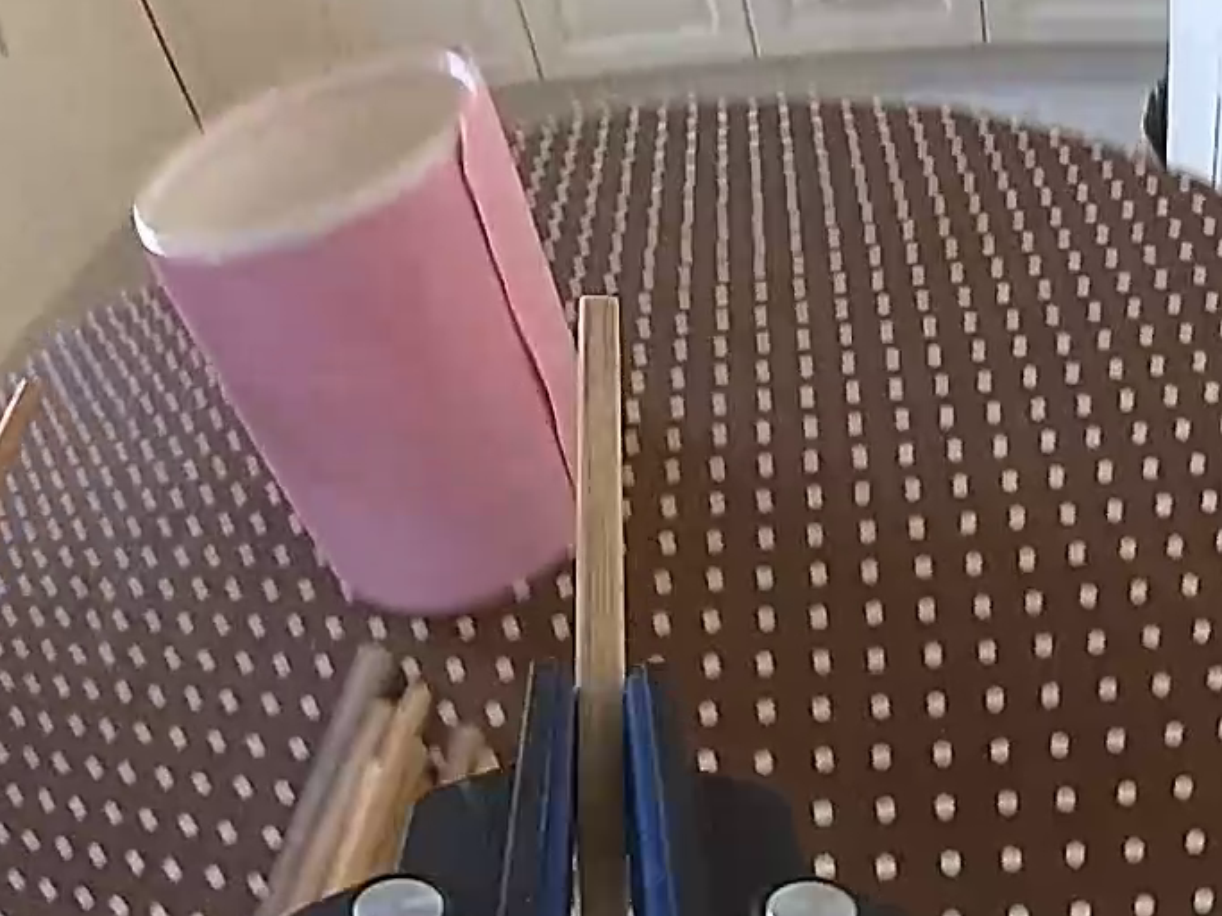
- Turned upside down by a half turn, would the image show the pink cup located at (349, 253) in its right half?
= yes
- Of two statements, 'the pink cup located at (349, 253) is left of the centre' and 'the pink cup located at (349, 253) is right of the centre', which is false, the first or the second?
= the second
